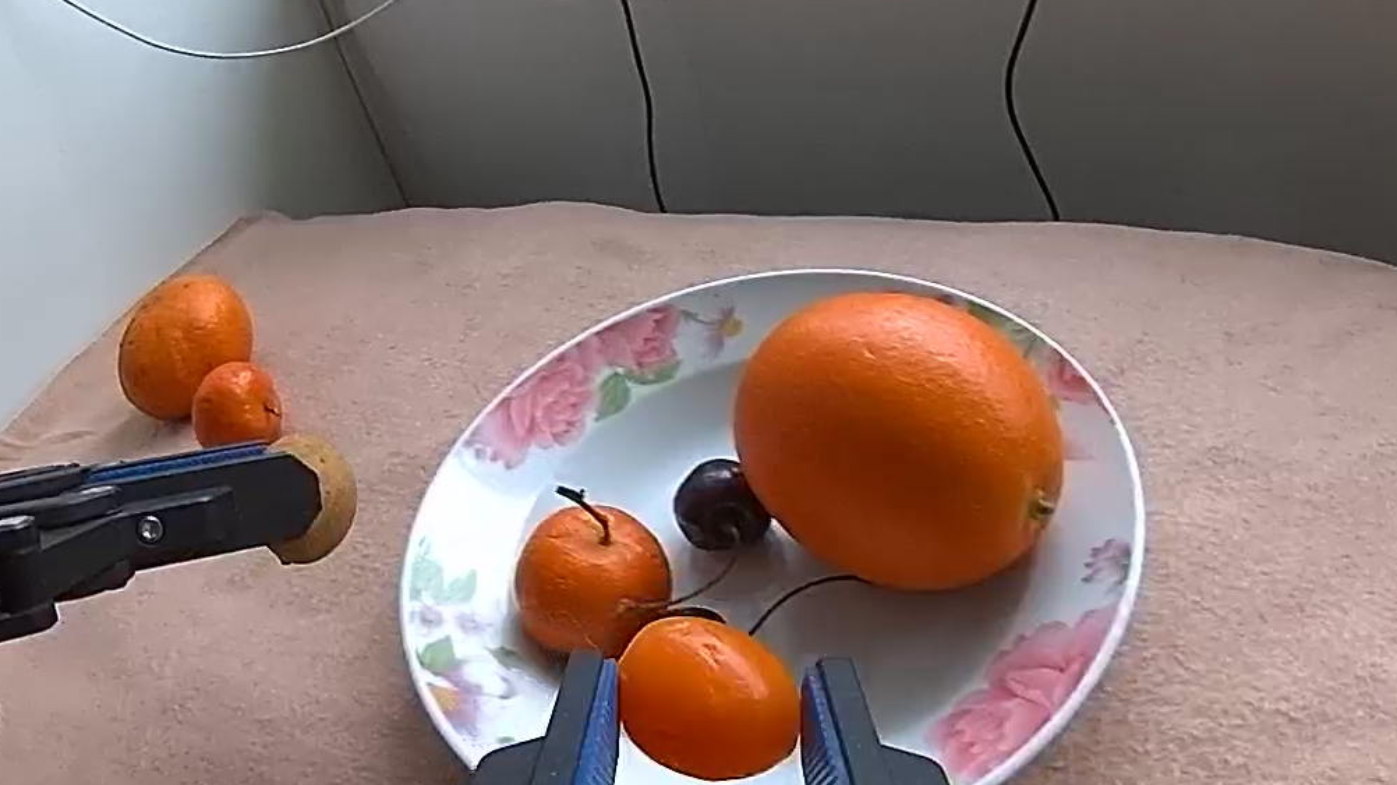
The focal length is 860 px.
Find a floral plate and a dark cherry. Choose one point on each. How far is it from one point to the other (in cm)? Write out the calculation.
Floral plate: at (975, 675), depth: about 16.6 cm
Dark cherry: at (720, 511), depth: about 21.3 cm
Difference in the image plane: about 6.1 cm
Depth difference = 21.3 - 16.6 = 4.7 cm
Straight-line distance = sqrt(difference in the image plane^2 + depth difference^2) = sqrt(6.1^2 + 4.7^2) = 7.7 cm
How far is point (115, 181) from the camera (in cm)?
43.2
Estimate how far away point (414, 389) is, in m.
0.320
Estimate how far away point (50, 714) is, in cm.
23.4
